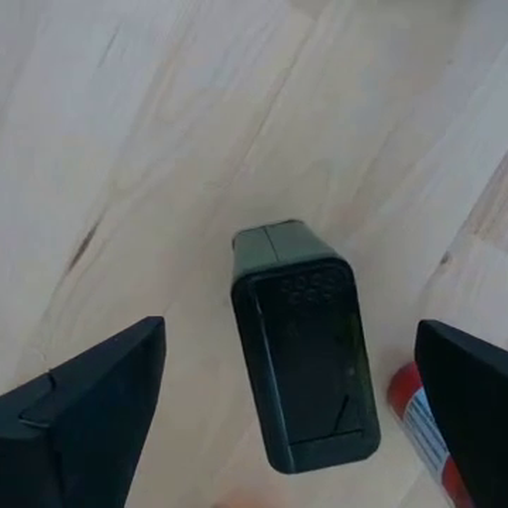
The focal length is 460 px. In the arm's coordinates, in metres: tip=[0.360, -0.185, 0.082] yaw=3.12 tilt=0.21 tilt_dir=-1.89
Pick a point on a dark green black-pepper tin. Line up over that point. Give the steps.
Dark green black-pepper tin: at (305, 352)
Going straight down, the gripper lands at: (286, 332)
Offset right in the image ≈ 0.005 m
Offset up in the image ≈ -0.005 m
Image right, in the arm's axes = (cos(yaw), sin(yaw)) = (cos(3.12), sin(3.12)) = (-1.000, 0.022)
Image up, in the arm's axes = (-sin(yaw), cos(yaw)) = (-0.022, -1.000)
Move = offset right * image right + offset up * image up = 0.005 * (-1.000, 0.022) + (-0.005) * (-0.022, -1.000) = (-0.005, 0.005) m
New position = tip + move = (0.360, -0.185) + (-0.005, 0.005) = (0.355, -0.180) m
Distance to move = sqrt((-0.005)^2 + 0.005^2) = 0.007 m
Lined up already (within 0.02 m)? 0.007 < 0.02, so yes
